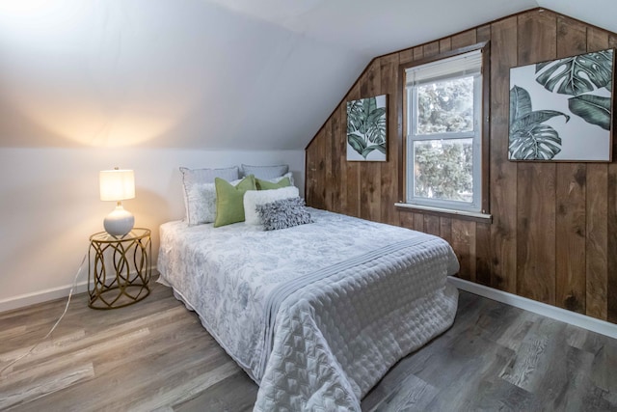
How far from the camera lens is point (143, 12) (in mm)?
1990

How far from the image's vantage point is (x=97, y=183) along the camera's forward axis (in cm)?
283

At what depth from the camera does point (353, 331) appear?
165 cm

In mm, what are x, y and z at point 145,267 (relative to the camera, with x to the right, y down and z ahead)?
(-1557, 588, 3137)

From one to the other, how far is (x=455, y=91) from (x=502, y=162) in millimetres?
743

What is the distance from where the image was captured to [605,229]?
209 centimetres

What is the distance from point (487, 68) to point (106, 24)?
8.68ft

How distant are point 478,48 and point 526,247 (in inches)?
61.8

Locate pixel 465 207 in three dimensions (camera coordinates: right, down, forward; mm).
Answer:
(1336, 16, 2809)

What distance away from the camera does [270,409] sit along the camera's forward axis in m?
1.30

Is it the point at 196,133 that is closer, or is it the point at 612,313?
the point at 612,313

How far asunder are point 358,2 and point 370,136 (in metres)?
1.42

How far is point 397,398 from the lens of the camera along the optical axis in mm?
1598

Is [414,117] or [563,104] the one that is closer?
[563,104]

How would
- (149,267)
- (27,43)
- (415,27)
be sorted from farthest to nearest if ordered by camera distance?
(149,267) → (415,27) → (27,43)

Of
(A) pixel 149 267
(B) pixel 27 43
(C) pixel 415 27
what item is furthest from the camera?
(A) pixel 149 267

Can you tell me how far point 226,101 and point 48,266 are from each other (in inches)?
79.1

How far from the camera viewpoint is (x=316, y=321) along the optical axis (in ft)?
4.88

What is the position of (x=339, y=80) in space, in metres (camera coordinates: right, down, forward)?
(0.33, -1.31, 3.45)

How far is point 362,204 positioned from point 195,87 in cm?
203

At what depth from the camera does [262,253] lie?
6.78 feet

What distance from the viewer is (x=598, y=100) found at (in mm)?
2014
